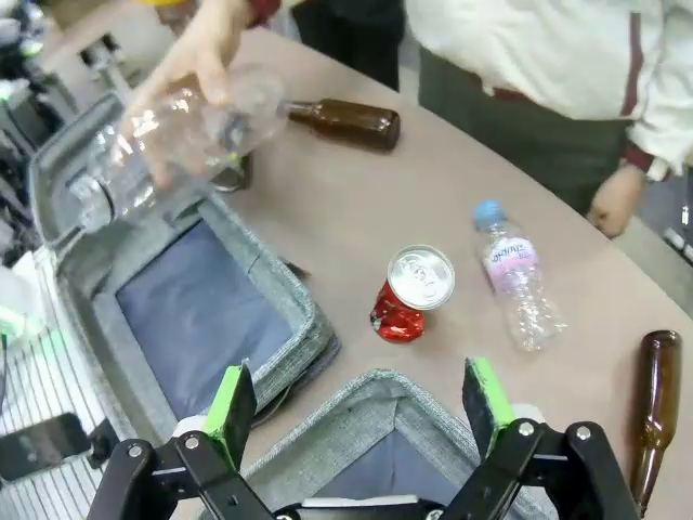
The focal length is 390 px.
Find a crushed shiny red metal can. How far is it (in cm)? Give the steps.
Pixel: (419, 284)
Opposite edges: (385, 284), (440, 305)
Span in the image = √((440 − 385)² + (305 − 284)²) = 59 px
Physical span ≈ 4.4 cm
Distance = focal length × physical span / span in the image = 390 × 4.4 / 59 = 29.1 cm
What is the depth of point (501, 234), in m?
0.378
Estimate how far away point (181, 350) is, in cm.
40.7
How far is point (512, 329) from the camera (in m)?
0.378
